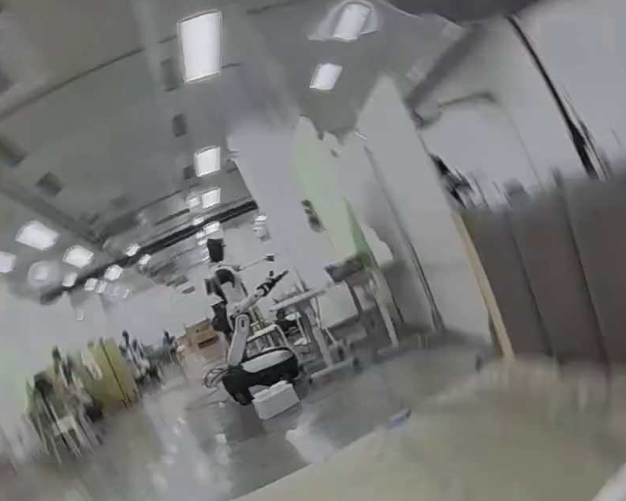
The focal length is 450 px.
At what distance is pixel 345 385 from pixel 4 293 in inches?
169.85

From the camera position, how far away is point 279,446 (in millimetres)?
2452

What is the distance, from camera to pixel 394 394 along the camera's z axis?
2.519 m

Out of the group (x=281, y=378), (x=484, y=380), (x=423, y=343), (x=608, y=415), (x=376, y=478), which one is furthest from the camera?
(x=281, y=378)

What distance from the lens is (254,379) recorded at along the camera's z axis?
3.770 m

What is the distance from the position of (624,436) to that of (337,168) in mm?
3514

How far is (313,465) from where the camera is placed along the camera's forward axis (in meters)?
0.884

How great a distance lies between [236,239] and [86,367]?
2.365 m

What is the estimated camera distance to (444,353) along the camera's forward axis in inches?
110.33

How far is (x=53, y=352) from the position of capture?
4.720 metres

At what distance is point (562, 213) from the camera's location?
0.718 m

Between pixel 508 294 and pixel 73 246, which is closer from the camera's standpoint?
pixel 508 294

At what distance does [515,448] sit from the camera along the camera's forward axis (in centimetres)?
60.5

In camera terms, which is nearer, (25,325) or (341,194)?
(341,194)

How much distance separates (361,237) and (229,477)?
2.284 meters

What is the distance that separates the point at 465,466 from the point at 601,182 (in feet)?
1.620

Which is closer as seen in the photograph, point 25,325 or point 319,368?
point 319,368

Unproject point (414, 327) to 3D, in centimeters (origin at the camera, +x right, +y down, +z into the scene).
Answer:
(85.2, 61.7, 369.4)

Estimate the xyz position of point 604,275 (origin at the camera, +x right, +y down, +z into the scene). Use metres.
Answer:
(0.491, 0.015, 0.671)

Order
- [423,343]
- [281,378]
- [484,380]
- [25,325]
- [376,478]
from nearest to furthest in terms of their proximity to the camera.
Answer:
[376,478]
[484,380]
[423,343]
[281,378]
[25,325]

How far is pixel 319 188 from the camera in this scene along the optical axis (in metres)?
4.022

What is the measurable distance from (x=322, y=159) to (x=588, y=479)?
12.038ft

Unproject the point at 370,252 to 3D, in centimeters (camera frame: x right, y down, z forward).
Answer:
(48.2, 1.1, 380.7)
